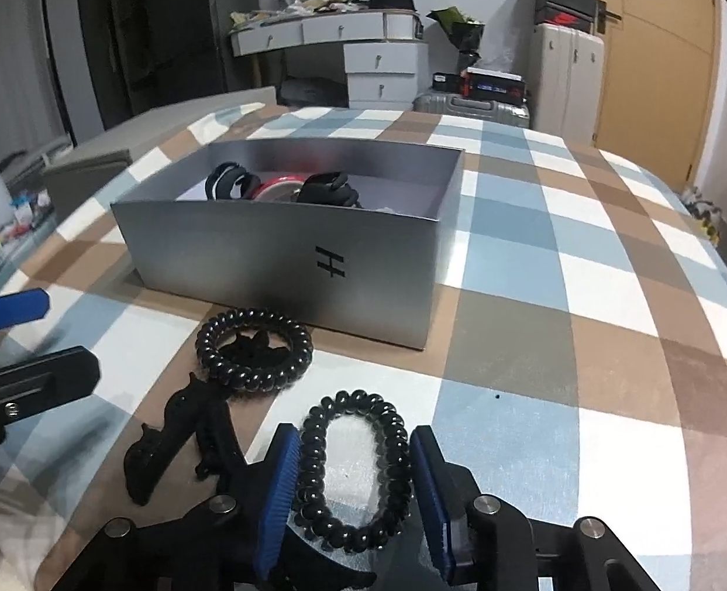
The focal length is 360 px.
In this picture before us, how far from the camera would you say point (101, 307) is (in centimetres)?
19.8

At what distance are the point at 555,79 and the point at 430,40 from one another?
29.62 inches

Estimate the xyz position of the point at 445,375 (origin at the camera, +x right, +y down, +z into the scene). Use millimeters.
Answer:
(35, 34, 149)

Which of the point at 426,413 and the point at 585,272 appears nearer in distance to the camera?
the point at 426,413

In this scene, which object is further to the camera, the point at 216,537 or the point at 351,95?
the point at 351,95

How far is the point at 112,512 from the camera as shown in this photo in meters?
0.10

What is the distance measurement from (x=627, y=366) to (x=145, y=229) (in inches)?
10.41

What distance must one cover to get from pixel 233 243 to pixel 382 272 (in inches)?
2.74

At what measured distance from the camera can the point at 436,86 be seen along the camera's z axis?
135.4 cm

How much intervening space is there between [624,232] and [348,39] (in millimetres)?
1623

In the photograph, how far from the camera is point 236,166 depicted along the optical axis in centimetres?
21.2

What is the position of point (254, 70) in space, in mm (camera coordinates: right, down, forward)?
(-600, -1307, 1707)

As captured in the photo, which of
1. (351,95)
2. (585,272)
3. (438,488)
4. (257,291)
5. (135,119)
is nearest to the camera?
(438,488)

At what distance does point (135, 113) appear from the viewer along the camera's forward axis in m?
1.94

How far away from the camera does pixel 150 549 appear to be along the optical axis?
0.174 feet

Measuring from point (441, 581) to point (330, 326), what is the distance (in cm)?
11.9

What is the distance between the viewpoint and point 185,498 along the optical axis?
0.11m

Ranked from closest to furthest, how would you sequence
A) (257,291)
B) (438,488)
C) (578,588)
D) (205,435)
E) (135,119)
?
(578,588) → (438,488) → (205,435) → (257,291) → (135,119)

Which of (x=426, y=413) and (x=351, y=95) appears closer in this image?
(x=426, y=413)

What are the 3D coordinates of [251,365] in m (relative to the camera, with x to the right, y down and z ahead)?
(-0.046, 0.028, 0.142)

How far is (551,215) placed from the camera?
26.3cm

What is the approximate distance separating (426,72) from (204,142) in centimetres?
154.1

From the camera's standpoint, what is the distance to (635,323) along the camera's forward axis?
0.17 meters
